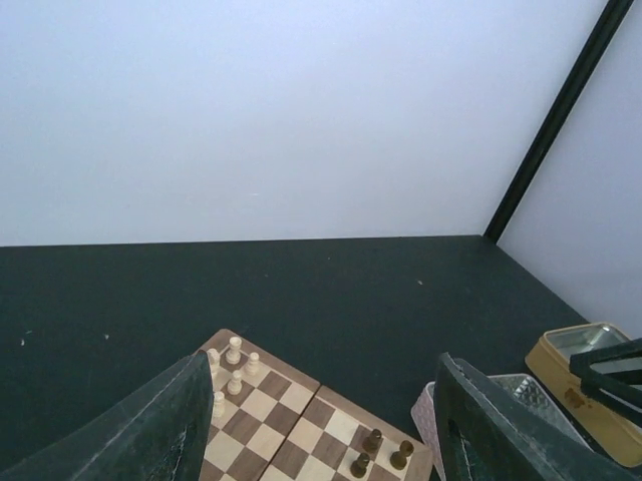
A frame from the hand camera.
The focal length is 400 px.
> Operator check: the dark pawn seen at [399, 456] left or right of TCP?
Right.
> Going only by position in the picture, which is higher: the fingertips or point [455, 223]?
Point [455, 223].
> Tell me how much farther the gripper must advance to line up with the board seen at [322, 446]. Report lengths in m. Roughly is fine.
0.20 m.
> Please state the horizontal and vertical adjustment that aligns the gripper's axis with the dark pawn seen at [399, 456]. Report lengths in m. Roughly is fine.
0.08 m to the right, 0.29 m down.
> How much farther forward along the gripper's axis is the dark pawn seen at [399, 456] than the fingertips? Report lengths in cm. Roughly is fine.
19 cm.
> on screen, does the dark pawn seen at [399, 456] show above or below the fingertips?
Below.
